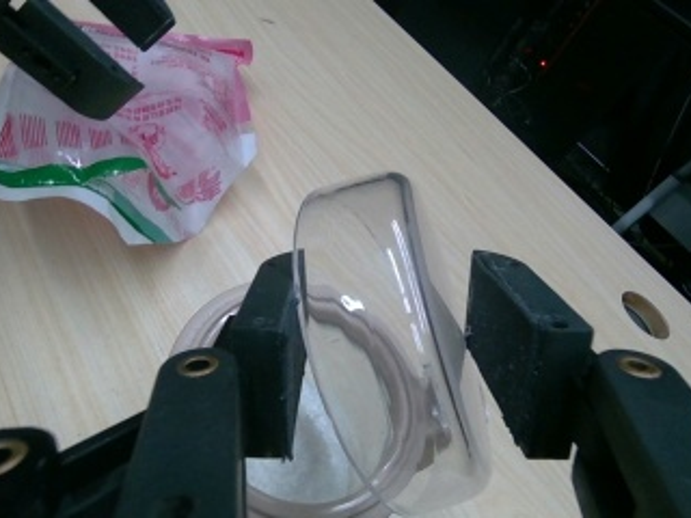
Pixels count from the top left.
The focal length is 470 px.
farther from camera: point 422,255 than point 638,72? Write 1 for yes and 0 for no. 0
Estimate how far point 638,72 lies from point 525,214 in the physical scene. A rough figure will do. About 127 cm
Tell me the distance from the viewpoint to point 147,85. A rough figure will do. About 27 cm
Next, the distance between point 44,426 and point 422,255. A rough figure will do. About 18 cm
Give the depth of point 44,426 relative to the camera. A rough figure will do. About 18 cm
